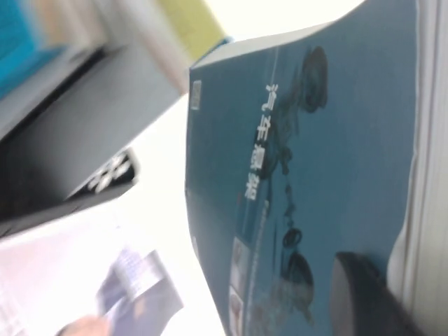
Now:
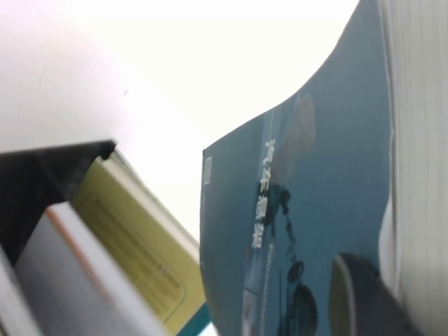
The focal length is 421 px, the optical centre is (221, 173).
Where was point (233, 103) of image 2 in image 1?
out of view
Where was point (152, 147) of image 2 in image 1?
out of view
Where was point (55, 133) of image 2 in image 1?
out of view
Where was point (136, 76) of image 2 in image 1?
out of view
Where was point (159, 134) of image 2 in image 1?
out of view
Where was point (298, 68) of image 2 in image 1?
out of view
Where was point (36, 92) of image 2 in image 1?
out of view
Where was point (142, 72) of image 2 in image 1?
out of view
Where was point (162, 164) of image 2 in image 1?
out of view
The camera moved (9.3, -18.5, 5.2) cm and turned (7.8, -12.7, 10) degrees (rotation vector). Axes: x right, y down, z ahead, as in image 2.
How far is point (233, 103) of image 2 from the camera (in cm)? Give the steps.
Same point in image 1: out of view, so can't triangulate
Depth ≈ 54.1 cm
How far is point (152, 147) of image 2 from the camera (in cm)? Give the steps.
Same point in image 1: out of view, so can't triangulate
Depth ≈ 50.3 cm
